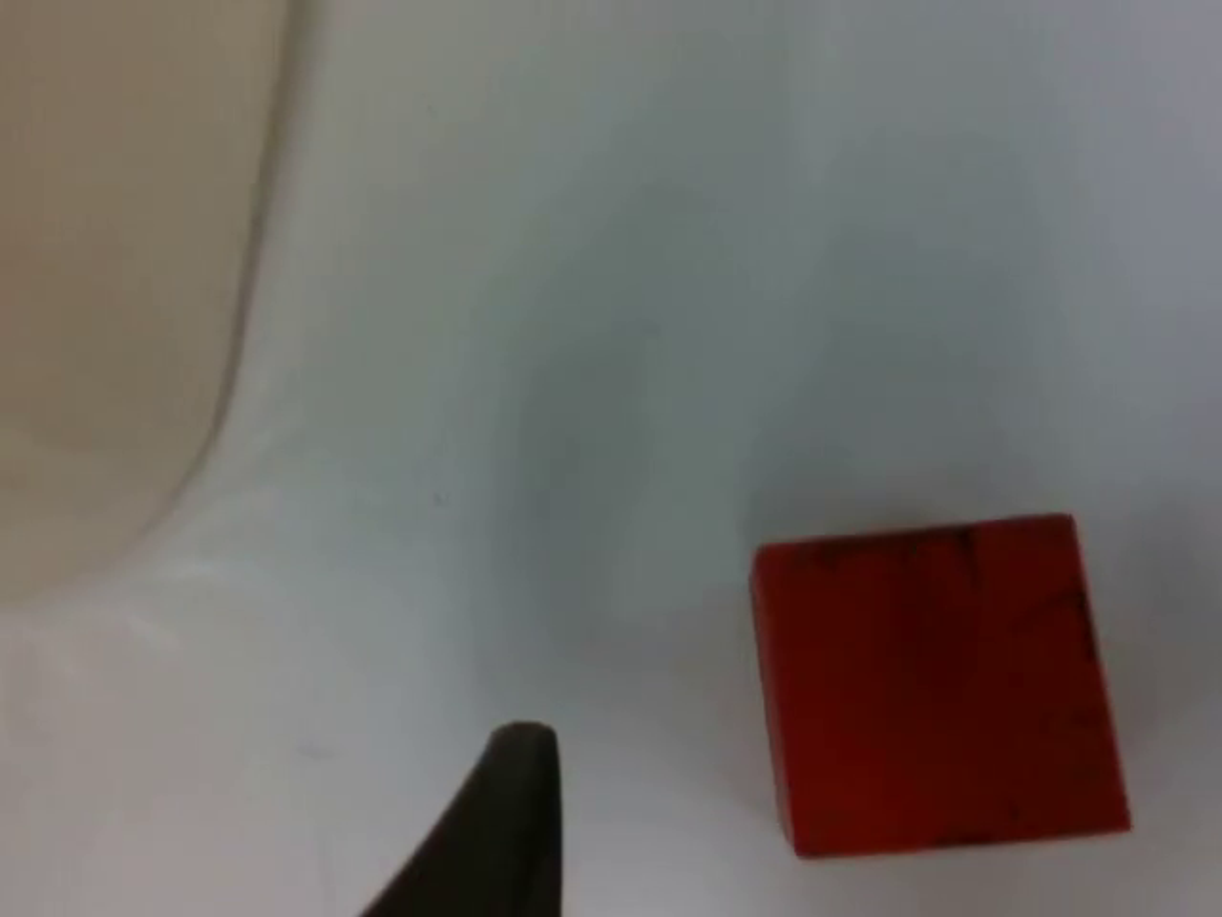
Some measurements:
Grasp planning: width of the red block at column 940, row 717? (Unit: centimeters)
Roughly 4.9 cm.
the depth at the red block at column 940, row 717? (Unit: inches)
Depth: 6.8 in.
